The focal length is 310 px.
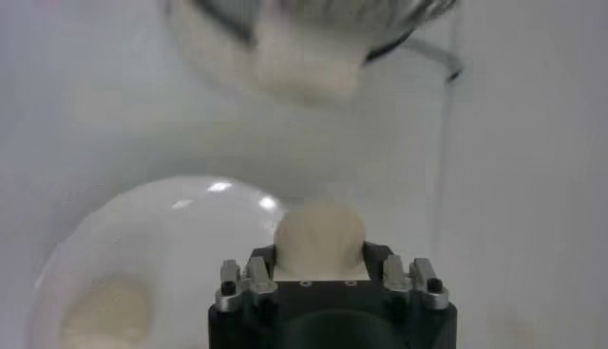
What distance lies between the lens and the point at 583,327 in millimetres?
602

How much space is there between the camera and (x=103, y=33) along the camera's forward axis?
346 millimetres

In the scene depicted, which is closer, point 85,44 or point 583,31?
point 85,44

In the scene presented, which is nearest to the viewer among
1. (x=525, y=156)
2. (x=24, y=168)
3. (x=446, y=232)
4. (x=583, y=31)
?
(x=24, y=168)

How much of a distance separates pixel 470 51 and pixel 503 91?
0.318 feet

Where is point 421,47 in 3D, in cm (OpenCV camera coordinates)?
(18.4, -21.2, 49.9)

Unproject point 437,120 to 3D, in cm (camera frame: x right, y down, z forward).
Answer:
(21.2, -9.6, 50.5)

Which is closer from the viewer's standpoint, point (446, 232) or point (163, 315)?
point (163, 315)

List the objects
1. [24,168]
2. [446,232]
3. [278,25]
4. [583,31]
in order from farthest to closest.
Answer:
[583,31] → [446,232] → [24,168] → [278,25]

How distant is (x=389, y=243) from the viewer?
1.534 feet

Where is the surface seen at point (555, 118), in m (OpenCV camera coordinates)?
(0.480, -0.120, 0.597)

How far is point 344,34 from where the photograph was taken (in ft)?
0.727

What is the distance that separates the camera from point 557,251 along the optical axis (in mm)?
587

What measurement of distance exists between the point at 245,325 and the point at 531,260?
61.9 centimetres

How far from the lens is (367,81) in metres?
0.463

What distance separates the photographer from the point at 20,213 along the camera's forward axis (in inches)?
12.45

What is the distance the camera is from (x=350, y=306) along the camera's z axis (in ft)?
0.474

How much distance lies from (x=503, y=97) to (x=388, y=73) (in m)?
0.240

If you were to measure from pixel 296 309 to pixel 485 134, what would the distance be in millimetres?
524

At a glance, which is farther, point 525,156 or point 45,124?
point 525,156

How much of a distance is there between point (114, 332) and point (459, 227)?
0.499m

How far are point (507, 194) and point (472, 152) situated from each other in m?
0.109

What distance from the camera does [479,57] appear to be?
54.0cm
